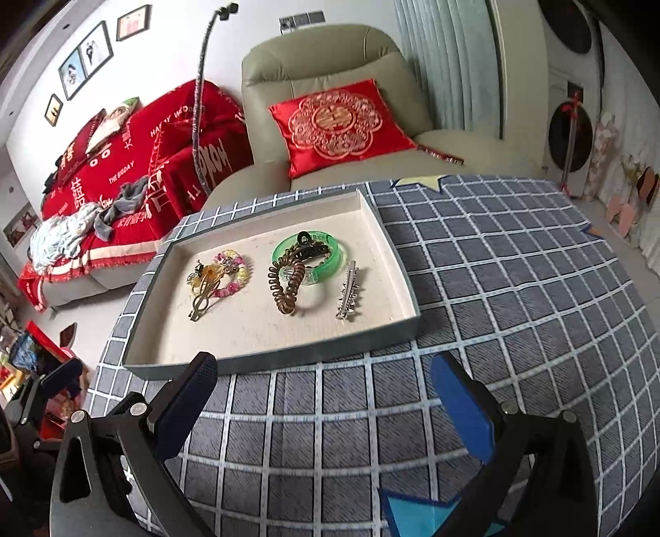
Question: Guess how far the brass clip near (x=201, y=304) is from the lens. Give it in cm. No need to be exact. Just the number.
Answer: 27

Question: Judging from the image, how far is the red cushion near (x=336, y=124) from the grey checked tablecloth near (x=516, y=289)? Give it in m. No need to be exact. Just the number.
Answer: 0.74

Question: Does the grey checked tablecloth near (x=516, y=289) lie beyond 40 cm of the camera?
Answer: No.

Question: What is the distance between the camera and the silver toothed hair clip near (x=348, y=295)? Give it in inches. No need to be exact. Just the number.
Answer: 9

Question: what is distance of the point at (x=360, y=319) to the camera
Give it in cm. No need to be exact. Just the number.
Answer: 22

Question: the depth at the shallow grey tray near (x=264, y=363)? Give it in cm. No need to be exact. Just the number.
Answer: 19

